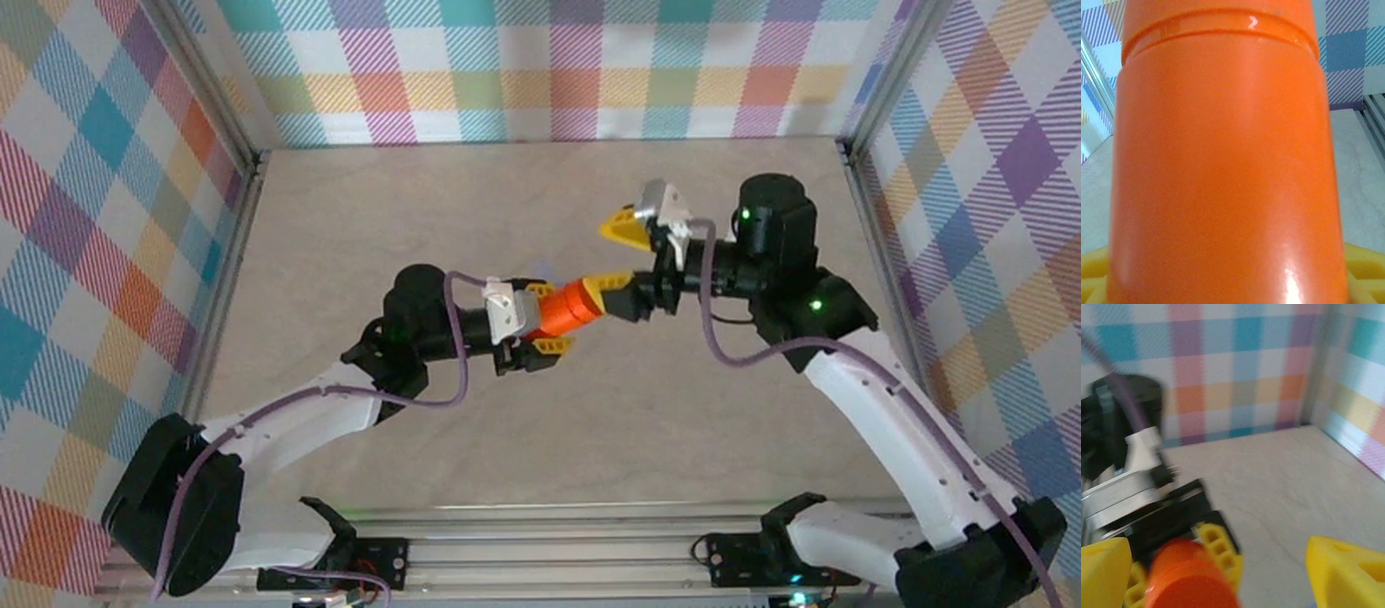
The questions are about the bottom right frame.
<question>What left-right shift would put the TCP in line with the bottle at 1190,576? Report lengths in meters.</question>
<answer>Around 0.012 m left.</answer>
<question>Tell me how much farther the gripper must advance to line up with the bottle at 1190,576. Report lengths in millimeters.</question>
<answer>Around 12 mm forward.</answer>
